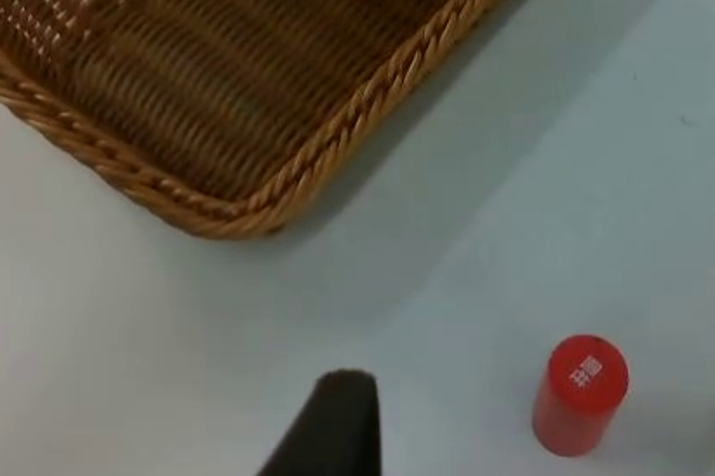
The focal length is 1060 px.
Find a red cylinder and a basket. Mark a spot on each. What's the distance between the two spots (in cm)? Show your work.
Red cylinder: pixel (585, 388), depth ≈ 36.9 cm
Basket: pixel (171, 25), depth ≈ 50.9 cm
Offset across the image ≈ 22.9 cm
Depth offset = 50.9 - 36.9 = 14.0 cm
Distance = sqrt(offset across the image^2 + depth offset^2) = sqrt(22.9^2 + 14.0^2) = 26.8 cm
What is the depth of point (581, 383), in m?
0.370
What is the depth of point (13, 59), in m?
0.475
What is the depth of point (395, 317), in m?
0.447
